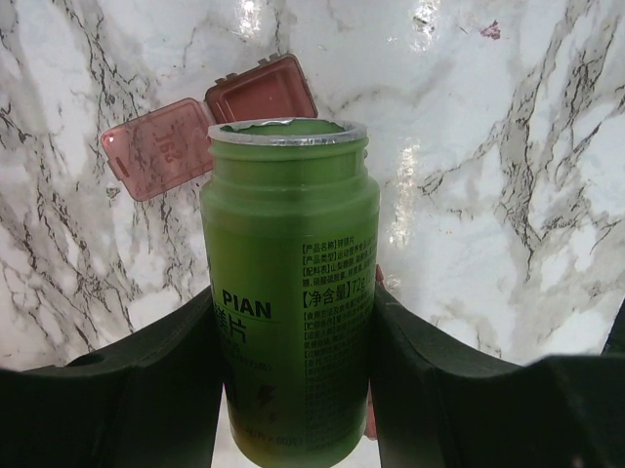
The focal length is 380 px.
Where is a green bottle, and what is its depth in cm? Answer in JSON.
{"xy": [291, 195], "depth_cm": 8.4}
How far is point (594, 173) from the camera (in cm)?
18.6
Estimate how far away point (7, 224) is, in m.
0.182
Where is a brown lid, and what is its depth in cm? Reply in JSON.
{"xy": [270, 92], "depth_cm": 14.6}
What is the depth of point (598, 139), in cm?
18.0
